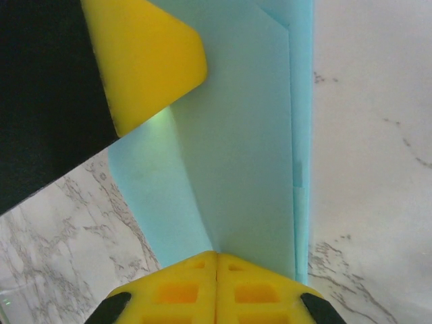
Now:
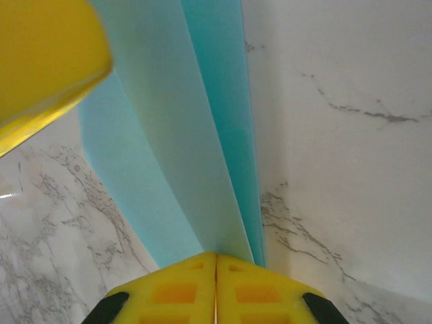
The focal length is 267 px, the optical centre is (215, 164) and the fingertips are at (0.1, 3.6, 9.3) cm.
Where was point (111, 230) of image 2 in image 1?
[136, 246]
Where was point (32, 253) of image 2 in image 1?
[51, 251]
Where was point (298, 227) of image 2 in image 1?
[358, 287]
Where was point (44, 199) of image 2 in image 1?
[66, 201]
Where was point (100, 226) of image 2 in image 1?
[125, 240]
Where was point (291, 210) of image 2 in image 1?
[352, 267]
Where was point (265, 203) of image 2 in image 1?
[320, 253]
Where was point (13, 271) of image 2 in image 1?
[31, 264]
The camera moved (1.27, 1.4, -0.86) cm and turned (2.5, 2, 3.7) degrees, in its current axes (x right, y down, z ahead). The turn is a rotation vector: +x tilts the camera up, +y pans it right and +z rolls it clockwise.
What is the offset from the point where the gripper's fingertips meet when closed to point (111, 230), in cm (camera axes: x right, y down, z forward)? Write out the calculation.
Same point in image 1: (136, 246)
Lens distortion: small
With the camera's turn undone = (136, 246) rotated by (-2.5, -2, -3.7) degrees = (130, 265)
Shift in y = 265 - 230 = 35 px
Pixels from centre = 265 - 164 = 101 px
Depth = (focal length · move down - pixels from centre · move ahead) / shift = (267 · 1.4 - 101 · (-0.86)) / 35 = (373.8 - (-86.86)) / 35 = 460.66 / 35 = 13.2 cm
Right of the camera = (x - centre x) · depth / focal length = (111 - 215) · 13.2 / 267 = -5.1 cm
Down from the camera = (y - centre y) · depth / focal length = (230 - 164) · 13.2 / 267 = 3.3 cm
From the fingertips = (right, down, depth) - fingertips = (-5.1, 3.3, 13.2) - (0.1, 3.6, 9.3) = (-5.2, -0.3, 3.9) cm
Between the fingers? no
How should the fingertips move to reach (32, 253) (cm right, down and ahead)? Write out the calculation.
Same point in image 1: (51, 251)
Lens distortion: small
With the camera's turn undone = (51, 251) rotated by (-2.5, -2, -3.7) degrees = (42, 277)
Shift in y = 277 - 253 = 24 px
Pixels from centre = 277 - 164 = 113 px
Depth = (focal length · move down - pixels from centre · move ahead) / shift = (267 · 1.4 - 113 · (-0.86)) / 24 = (373.8 - (-97.18)) / 24 = 470.98 / 24 = 19.6 cm
Right of the camera ≈ -13.7 cm
Down from the camera ≈ 6.7 cm
From the fingertips = (right, down, depth) - fingertips = (-13.7, 6.7, 19.6) - (0.1, 3.6, 9.3) = (-13.8, 3.1, 10.3) cm
Between the fingers? no
